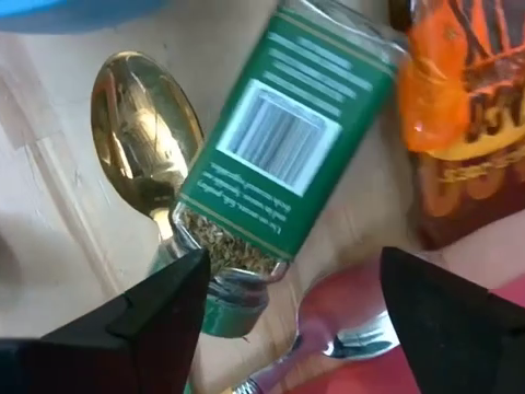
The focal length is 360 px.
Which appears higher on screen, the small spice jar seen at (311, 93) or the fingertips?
The small spice jar seen at (311, 93)
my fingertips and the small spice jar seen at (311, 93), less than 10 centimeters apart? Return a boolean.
True
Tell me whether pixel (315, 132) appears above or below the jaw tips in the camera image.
Above
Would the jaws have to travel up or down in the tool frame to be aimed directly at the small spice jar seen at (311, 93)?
Up
